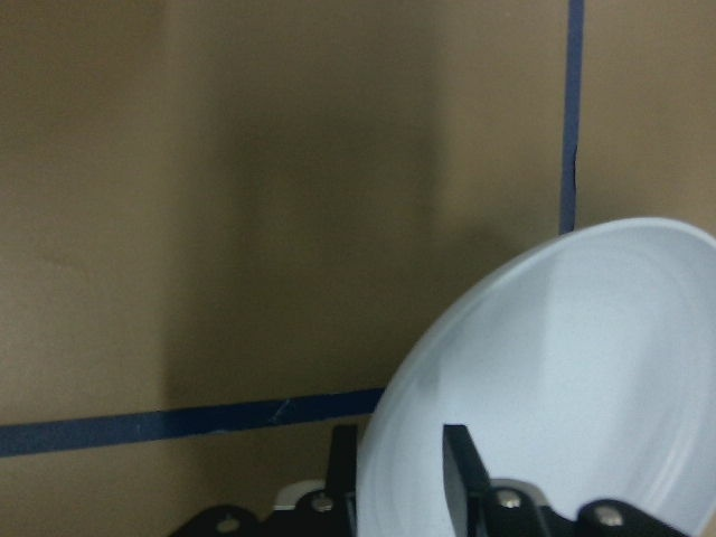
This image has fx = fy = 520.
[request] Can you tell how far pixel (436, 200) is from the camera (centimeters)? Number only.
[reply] 22.0
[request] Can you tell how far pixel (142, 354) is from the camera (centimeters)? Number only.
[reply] 17.6
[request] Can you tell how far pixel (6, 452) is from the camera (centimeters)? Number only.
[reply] 16.2
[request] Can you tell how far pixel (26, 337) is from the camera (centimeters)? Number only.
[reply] 16.2
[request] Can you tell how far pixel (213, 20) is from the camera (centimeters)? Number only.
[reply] 18.0
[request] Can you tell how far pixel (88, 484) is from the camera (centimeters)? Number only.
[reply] 17.1
